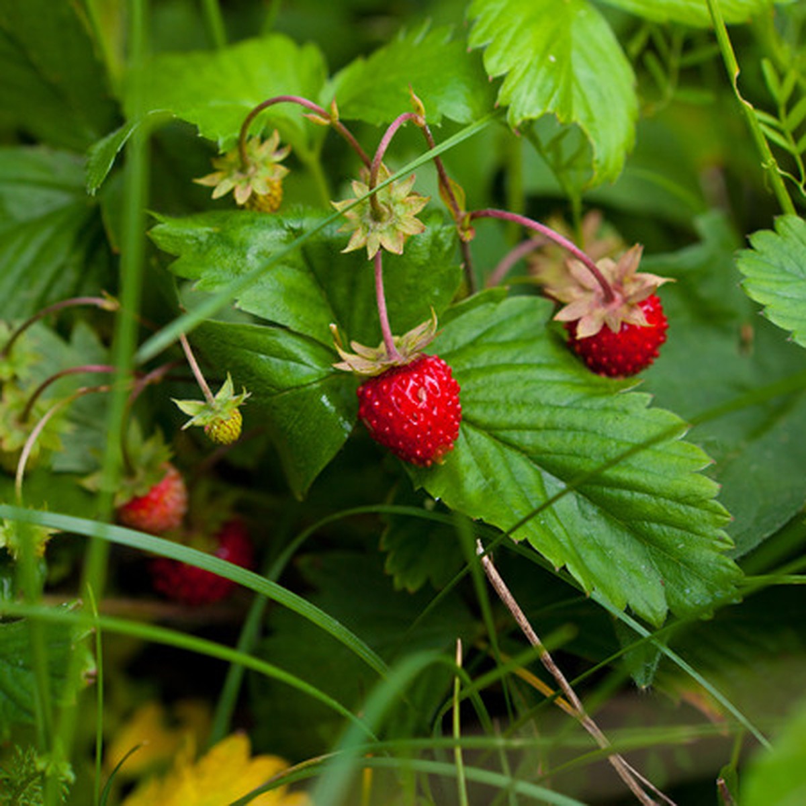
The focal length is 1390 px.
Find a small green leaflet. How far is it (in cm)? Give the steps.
Location: (584, 456)
Edge pixels: (443, 330), (714, 601)
Size in the image = √((714 − 443)² + (601 − 330)²) = 383 px
Real size ≈ 4.1 cm
Depth = focal length × real size / size in the image = 1390 × 4.1 / 383 = 14.9 cm
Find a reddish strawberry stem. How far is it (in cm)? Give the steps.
Location: (454, 210)
Edge pixels: (423, 120), (475, 289)
Size in the image = √((475 − 423)² + (289 − 120)²) = 177 px
Real size ≈ 2.0 cm
Depth = focal length × real size / size in the image = 1390 × 2.0 / 177 = 15.7 cm
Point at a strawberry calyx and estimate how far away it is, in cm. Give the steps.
Location: (595, 297)
Edge pixels: (549, 295), (669, 279)
Size in the image = √((669 − 549)² + (295 − 279)²) = 121 px
Real size ≈ 1.3 cm
Depth = focal length × real size / size in the image = 1390 × 1.3 / 121 = 14.9 cm
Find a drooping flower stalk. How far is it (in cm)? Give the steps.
Location: (555, 239)
Edge pixels: (474, 210), (614, 295)
Size in the image = √((614 − 474)² + (295 − 210)²) = 164 px
Real size ≈ 1.8 cm
Depth = focal length × real size / size in the image = 1390 × 1.8 / 164 = 15.3 cm
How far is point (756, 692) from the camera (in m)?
0.167
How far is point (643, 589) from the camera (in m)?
0.143
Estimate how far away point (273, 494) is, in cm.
19.3
